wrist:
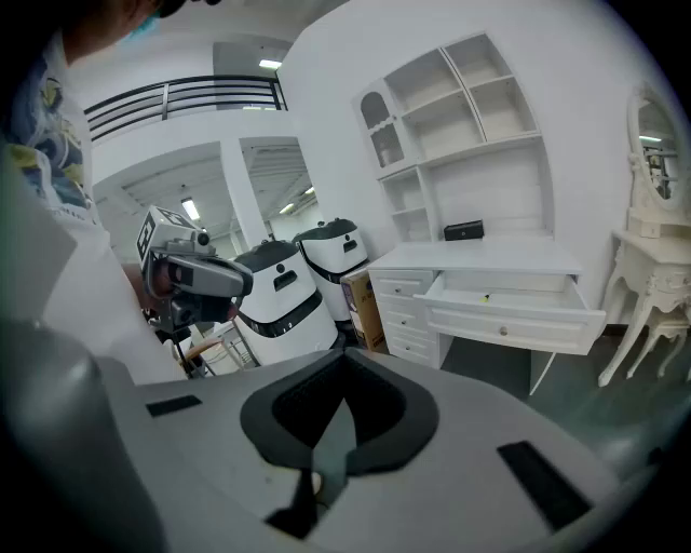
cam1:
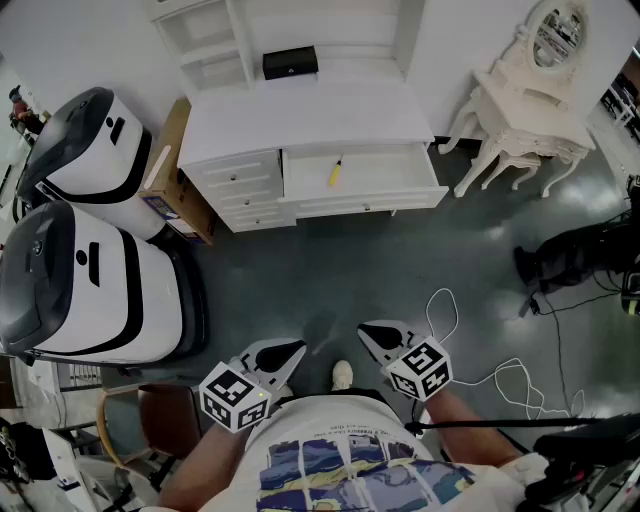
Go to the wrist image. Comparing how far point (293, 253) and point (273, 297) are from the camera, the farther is point (293, 253).
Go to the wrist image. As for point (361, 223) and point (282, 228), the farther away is point (282, 228).
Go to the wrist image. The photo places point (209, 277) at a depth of 5.2 inches.
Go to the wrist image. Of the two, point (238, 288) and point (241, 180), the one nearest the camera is point (238, 288).
